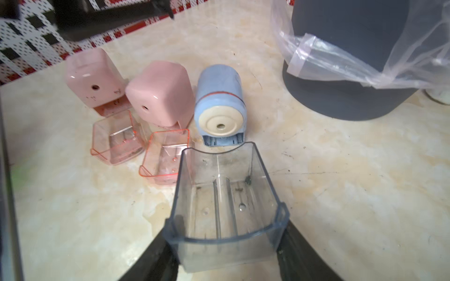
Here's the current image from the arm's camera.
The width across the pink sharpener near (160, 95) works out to 8.1 centimeters.
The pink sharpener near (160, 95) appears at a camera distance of 18.1 centimeters.
